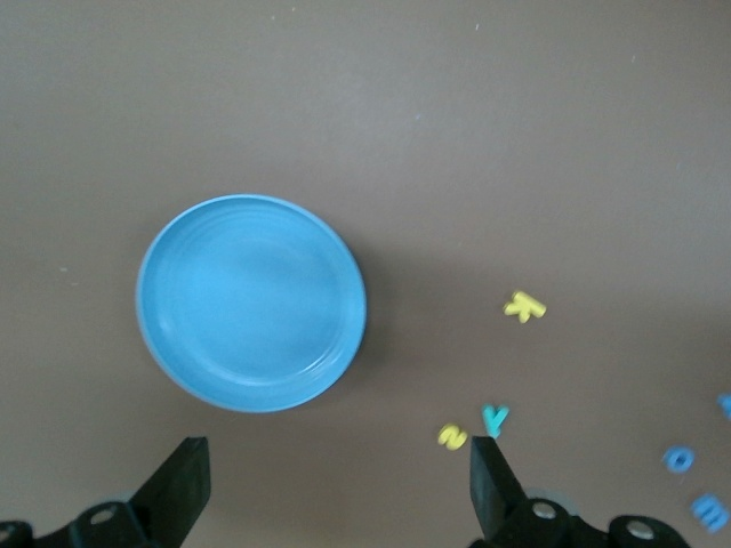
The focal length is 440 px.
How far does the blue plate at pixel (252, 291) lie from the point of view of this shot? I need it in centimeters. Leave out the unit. 40.5
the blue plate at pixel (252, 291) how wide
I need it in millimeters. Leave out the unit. 198
